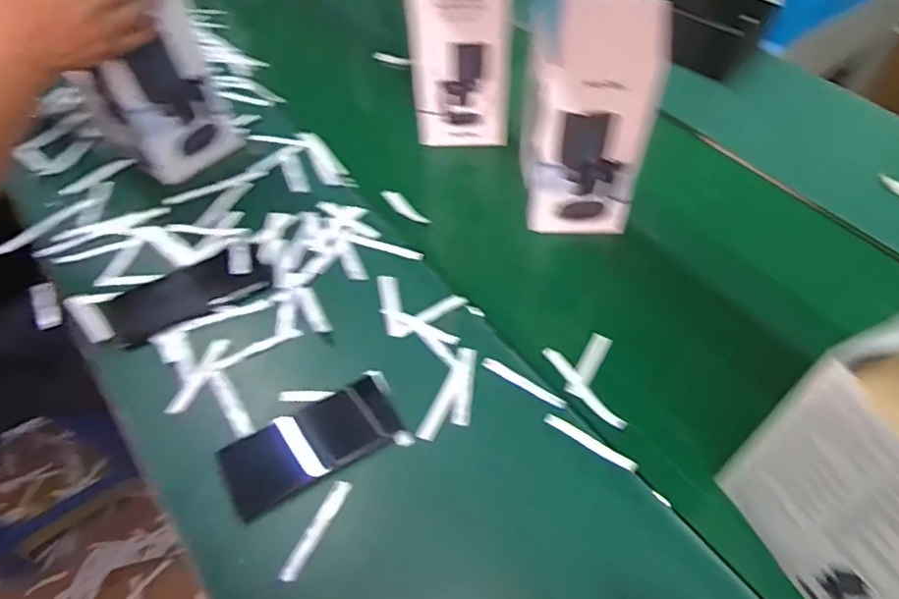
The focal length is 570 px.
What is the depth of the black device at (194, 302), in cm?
64.6
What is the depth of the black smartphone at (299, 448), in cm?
54.1
